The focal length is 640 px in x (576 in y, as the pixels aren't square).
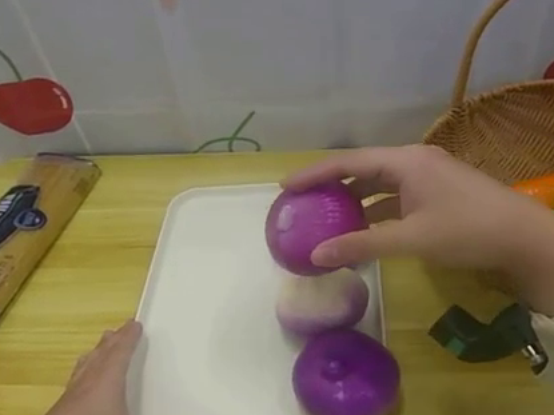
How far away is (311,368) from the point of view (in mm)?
468

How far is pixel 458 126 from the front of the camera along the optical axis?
0.58 meters

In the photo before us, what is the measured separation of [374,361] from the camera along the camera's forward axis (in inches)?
18.42

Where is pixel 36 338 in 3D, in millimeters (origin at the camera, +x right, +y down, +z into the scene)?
(-217, 132, 597)

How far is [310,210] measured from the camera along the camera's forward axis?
0.41 metres

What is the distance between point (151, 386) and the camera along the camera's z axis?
1.759 ft

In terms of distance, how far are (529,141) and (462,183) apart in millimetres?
313

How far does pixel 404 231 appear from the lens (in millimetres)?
367

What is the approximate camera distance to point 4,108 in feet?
2.42

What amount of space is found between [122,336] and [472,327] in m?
0.30

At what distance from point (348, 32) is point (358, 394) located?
39.5 centimetres

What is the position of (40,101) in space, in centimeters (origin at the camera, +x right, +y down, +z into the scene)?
(-26.5, -13.3, 73.5)

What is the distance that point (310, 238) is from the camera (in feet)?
1.34

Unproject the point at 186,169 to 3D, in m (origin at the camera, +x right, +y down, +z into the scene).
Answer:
(-0.106, -0.050, 0.762)

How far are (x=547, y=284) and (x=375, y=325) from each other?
8.63 inches

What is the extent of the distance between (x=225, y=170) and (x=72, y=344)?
27.6 centimetres

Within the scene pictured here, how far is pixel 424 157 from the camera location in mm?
375
